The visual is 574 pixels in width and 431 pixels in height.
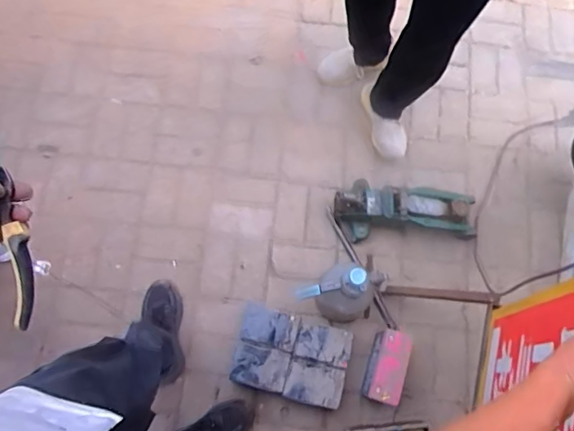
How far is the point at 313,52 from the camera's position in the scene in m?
1.669

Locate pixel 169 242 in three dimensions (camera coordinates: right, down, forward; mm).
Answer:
(-339, 79, 1460)

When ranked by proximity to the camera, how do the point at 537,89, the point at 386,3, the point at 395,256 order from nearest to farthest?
the point at 386,3 < the point at 395,256 < the point at 537,89

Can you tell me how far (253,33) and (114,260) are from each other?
87.4 cm

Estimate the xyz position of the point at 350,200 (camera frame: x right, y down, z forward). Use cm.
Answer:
(17.8, -4.2, 137.7)

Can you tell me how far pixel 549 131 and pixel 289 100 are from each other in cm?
88.3

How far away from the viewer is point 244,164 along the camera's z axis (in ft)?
5.044

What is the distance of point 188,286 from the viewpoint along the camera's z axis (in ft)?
4.884

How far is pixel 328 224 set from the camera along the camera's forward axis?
4.792 ft

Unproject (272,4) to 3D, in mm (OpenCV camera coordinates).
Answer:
(-48, -724, 1703)

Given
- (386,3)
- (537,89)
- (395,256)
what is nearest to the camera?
(386,3)

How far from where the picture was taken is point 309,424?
131.5 centimetres

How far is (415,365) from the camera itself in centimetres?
134.9

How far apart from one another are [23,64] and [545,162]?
5.623 ft

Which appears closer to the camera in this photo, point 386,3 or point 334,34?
point 386,3

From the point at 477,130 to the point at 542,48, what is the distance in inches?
16.34

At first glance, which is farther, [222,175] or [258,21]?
[258,21]

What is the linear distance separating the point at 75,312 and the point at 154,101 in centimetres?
68.9

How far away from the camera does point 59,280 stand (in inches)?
55.88

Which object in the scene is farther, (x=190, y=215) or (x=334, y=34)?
(x=334, y=34)

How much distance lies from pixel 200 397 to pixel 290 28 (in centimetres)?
119.9

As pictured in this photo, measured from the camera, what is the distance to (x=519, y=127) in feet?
5.137

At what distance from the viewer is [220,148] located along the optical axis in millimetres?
1557
